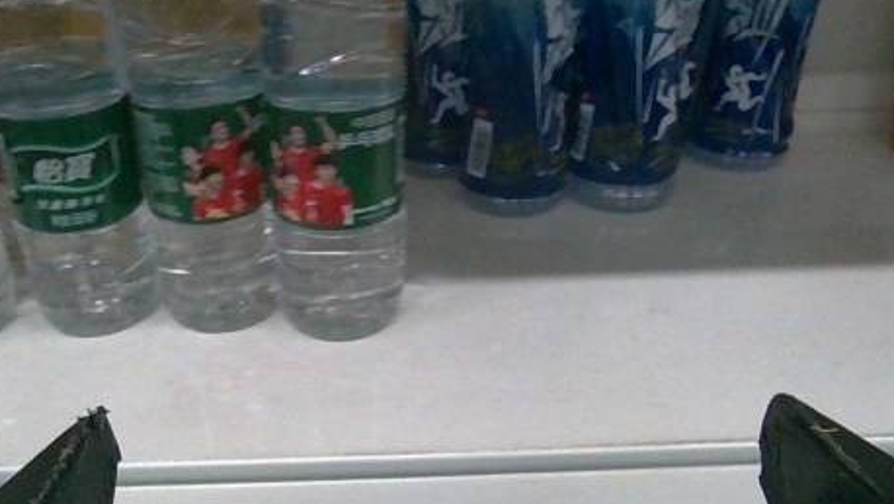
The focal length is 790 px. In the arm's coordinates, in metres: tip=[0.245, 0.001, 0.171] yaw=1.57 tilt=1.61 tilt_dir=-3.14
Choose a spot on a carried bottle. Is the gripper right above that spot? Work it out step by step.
Carried bottle: at (334, 16)
Where the gripper would land: below the picture
Gap right in the picture: about -0.018 m
Gap up in the picture: about 0.244 m
Picture right, in the arm's axes = (cos(yaw), sin(yaw)) = (cos(1.57), sin(1.57)) = (0.001, 1.000)
Picture up, in the arm's axes = (-sin(yaw), cos(yaw)) = (-1.000, 0.001)
Move = gap right * picture right + gap up * picture up = -0.018 * (0.001, 1.000) + 0.244 * (-1.000, 0.001) = (-0.244, -0.018) m
Goal = tip + move = (0.245, 0.001) + (-0.244, -0.018) = (0.001, -0.017) m
Length of the move = sqrt((-0.244)^2 + (-0.018)^2) = 0.245 m
Lined up (within 0.02 m)? 0.245 >= 0.02, so no
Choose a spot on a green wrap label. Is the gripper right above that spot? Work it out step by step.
Green wrap label: at (69, 168)
Where the gripper would land: below the picture
Gap right in the picture: about -0.134 m
Gap up in the picture: about 0.244 m
Picture right, in the arm's axes = (cos(yaw), sin(yaw)) = (cos(1.57), sin(1.57)) = (0.001, 1.000)
Picture up, in the arm's axes = (-sin(yaw), cos(yaw)) = (-1.000, 0.001)
Move = gap right * picture right + gap up * picture up = -0.134 * (0.001, 1.000) + 0.244 * (-1.000, 0.001) = (-0.244, -0.134) m
Goal = tip + move = (0.245, 0.001) + (-0.244, -0.134) = (0.001, -0.133) m
Length of the move = sqrt((-0.244)^2 + (-0.134)^2) = 0.278 m
Lined up (within 0.02 m)? 0.278 >= 0.02, so no
